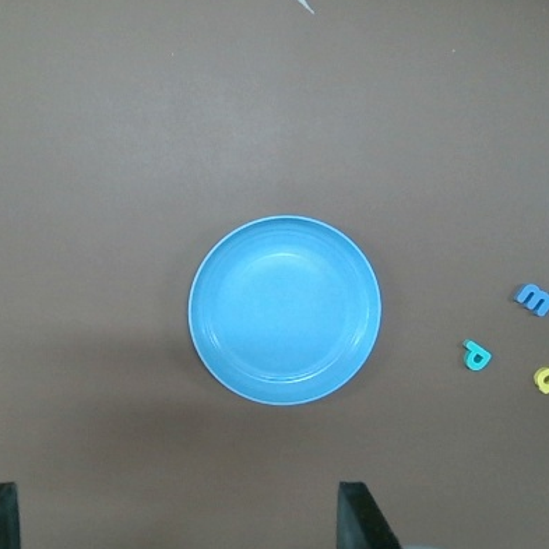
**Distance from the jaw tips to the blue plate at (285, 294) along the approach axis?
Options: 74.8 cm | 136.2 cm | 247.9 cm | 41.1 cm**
41.1 cm

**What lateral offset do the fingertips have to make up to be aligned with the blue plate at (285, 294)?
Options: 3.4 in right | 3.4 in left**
3.4 in right

